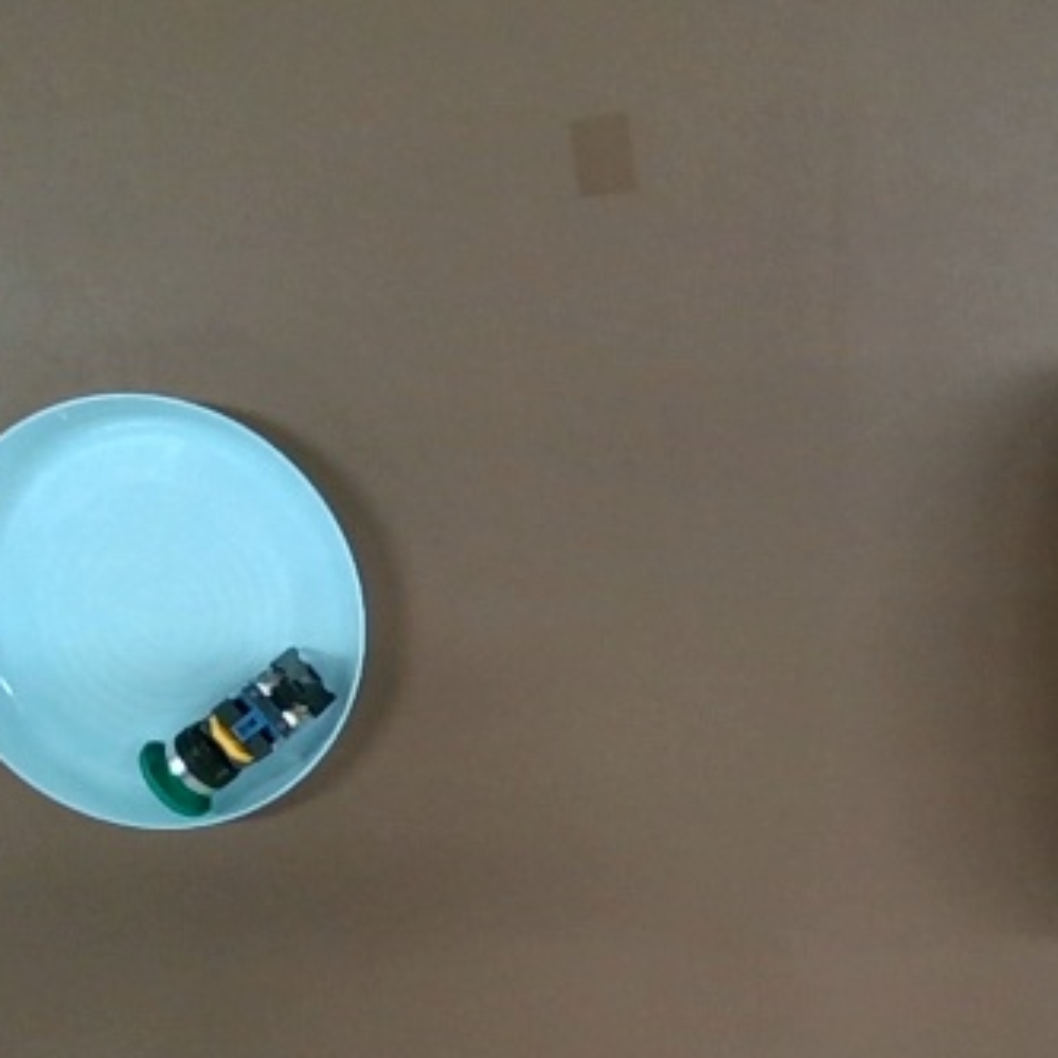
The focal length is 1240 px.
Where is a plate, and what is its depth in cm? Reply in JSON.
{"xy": [135, 551], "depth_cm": 52.5}
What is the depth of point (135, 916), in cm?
56.5
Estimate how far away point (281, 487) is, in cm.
51.6
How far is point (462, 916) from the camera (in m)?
0.564
